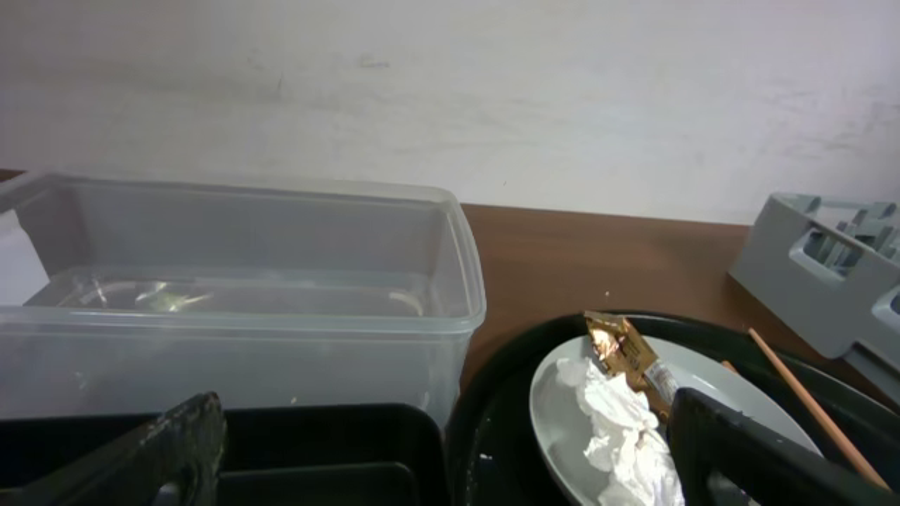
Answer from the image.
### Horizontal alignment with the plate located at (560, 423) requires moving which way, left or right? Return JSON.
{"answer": "right"}

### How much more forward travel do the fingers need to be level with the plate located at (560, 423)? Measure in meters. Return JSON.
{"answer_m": 0.149}

